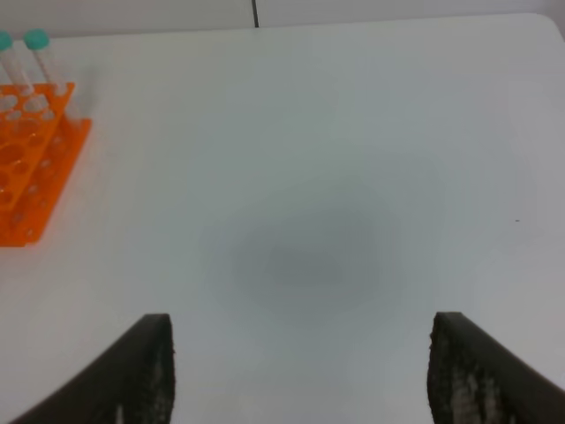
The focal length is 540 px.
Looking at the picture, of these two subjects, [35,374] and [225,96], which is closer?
[35,374]

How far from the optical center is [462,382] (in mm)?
108

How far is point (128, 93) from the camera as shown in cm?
61.1

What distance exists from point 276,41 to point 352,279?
0.358 m

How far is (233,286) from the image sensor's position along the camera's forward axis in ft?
1.426

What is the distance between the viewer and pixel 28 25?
69.3 centimetres

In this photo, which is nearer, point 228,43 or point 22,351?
point 22,351

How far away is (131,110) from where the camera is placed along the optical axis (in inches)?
23.24

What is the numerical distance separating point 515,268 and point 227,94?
34.8 cm

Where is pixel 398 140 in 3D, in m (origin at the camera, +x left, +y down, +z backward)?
(-0.113, -0.072, -0.536)

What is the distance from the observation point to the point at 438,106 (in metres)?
0.567

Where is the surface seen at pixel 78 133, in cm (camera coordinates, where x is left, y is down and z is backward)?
(21.0, -8.1, -55.2)

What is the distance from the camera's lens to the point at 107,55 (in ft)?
2.174

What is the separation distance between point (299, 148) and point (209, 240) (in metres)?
0.138

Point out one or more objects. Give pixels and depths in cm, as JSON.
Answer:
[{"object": "rack", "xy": [30, 177], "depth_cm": 46.1}]

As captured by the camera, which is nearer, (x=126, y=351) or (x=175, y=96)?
(x=126, y=351)

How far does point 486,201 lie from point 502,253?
2.19 inches

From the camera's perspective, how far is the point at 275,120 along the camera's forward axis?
0.567m
